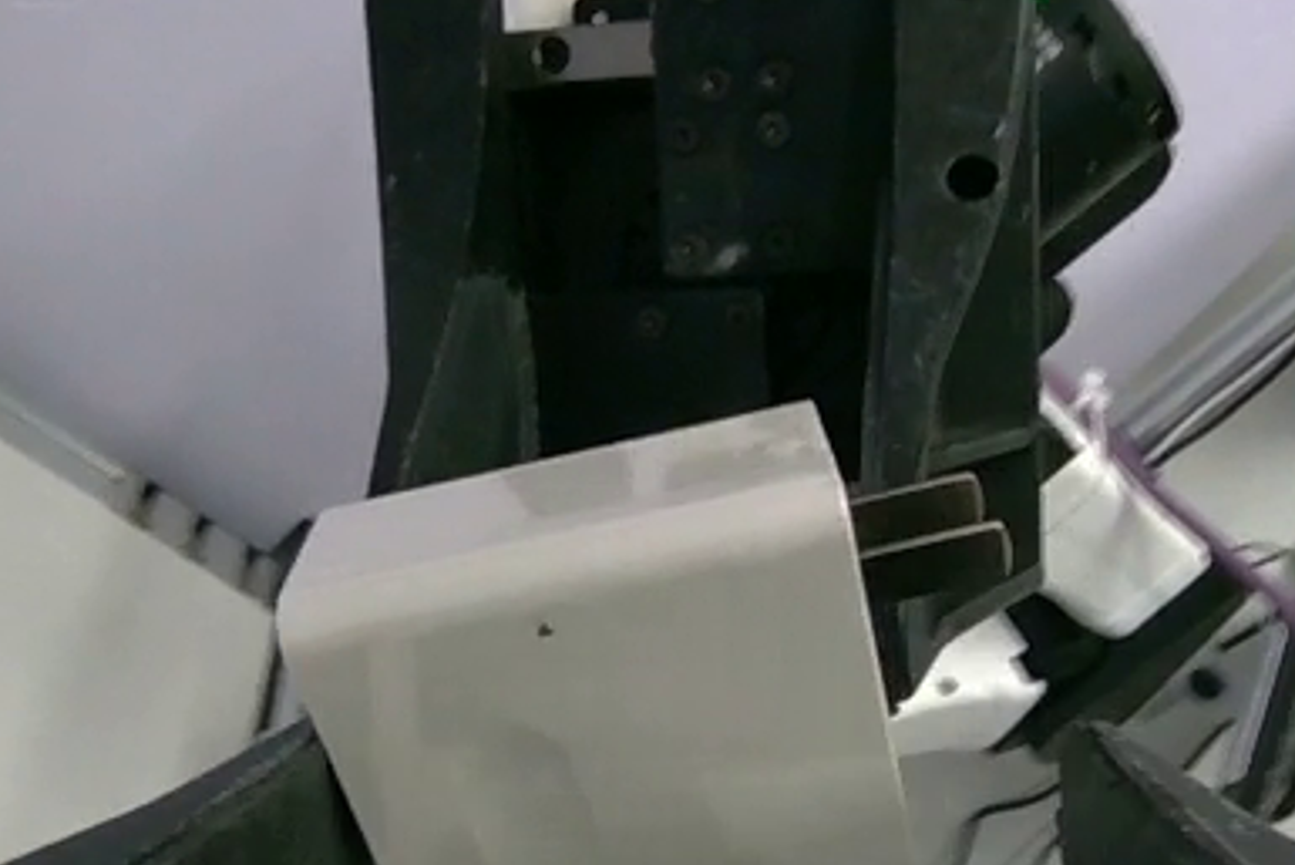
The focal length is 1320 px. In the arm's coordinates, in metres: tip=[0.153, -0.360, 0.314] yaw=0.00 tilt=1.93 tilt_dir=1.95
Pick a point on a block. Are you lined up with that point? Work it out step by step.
Block: pixel (613, 711)
Going straight down, the gripper lands at: (723, 740)
Error right in the picture ~ -0.016 m
Error up in the picture ~ -0.017 m (as if seen from straight overhead; perspective puts the point's pixel above the landing spot)
Picture right, in the arm's axes = (cos(yaw), sin(yaw)) = (cos(0.00), sin(0.00)) = (1.000, 0.000)
Picture up, in the arm's axes = (-sin(yaw), cos(yaw)) = (0.000, 1.000)
Move = error right * picture right + error up * picture up = -0.016 * (1.000, 0.000) + (-0.017) * (0.000, 1.000) = (-0.016, -0.017) m
Target = tip + move = (0.153, -0.360) + (-0.016, -0.017) = (0.137, -0.377) m
Distance to move = sqrt((-0.016)**2 + (-0.017)**2) = 0.023 m
Lined up (within 0.02 m)? 0.023 >= 0.02, so no
